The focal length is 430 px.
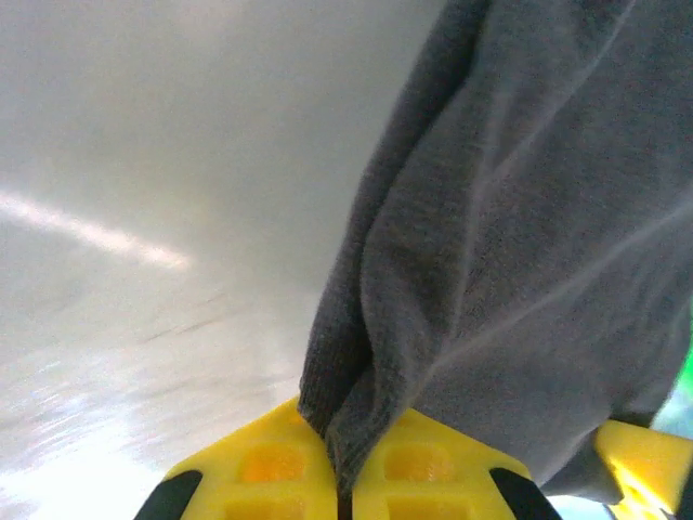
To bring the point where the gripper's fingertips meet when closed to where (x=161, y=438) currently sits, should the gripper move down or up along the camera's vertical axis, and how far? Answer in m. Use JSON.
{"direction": "down", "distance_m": 0.028}

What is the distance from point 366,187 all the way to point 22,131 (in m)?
0.07

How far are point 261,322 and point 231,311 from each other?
0.51 inches

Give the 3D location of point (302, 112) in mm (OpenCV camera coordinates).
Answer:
(-8, -33, 93)

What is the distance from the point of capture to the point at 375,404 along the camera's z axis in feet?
0.26

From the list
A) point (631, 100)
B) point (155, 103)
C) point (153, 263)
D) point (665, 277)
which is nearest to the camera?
point (155, 103)

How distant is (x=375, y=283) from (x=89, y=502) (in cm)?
14.4

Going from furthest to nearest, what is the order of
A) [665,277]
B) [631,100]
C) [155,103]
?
[665,277] → [631,100] → [155,103]

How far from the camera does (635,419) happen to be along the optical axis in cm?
22.6

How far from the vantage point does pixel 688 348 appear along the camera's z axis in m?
0.24

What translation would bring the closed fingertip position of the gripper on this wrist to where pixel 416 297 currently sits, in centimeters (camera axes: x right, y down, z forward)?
(1.6, -2.7, 0.3)

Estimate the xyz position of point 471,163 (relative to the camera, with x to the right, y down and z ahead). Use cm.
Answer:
(3.2, -2.4, 10.2)

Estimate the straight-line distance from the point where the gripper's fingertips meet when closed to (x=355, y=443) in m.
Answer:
0.02

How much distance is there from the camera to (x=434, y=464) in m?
0.07

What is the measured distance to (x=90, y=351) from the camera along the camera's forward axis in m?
0.11

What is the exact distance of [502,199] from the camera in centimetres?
12.9

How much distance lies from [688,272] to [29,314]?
266mm

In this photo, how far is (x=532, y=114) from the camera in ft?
0.36

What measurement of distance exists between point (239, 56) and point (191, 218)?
0.121ft

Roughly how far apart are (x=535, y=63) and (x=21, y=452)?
0.17 metres

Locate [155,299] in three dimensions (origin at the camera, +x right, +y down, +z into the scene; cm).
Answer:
(-4.7, 1.0, 10.8)

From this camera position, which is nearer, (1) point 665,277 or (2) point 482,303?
(2) point 482,303

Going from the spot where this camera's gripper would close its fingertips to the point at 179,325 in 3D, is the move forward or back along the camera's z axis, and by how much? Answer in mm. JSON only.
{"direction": "forward", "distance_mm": 25}

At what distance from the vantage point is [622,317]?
202mm

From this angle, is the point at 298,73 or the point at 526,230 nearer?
the point at 298,73

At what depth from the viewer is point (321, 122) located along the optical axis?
0.10 meters

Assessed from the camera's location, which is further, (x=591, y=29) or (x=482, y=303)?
(x=482, y=303)
